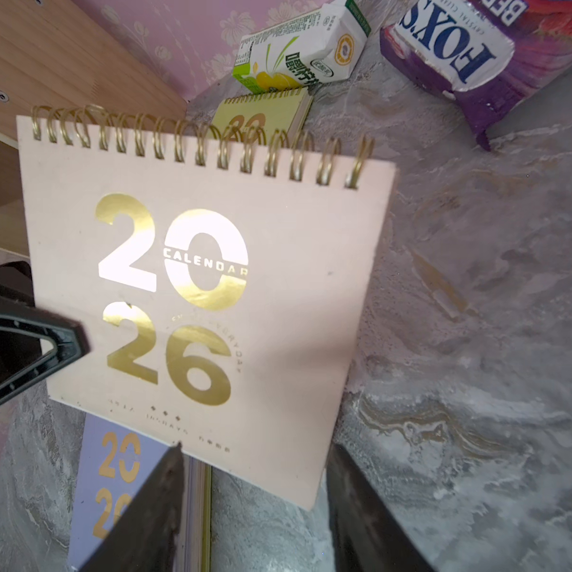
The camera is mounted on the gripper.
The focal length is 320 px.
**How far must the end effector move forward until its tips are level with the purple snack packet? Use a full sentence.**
The remaining forward travel before the fingers are even with the purple snack packet is 17.6 centimetres.

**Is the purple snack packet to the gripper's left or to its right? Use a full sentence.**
In the photo, the purple snack packet is found to the right of the gripper.

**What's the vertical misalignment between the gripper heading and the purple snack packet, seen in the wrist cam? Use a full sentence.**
Measured in the wrist cam image, the purple snack packet's vertical distance from the end effector's aim line is 11.7 centimetres up.

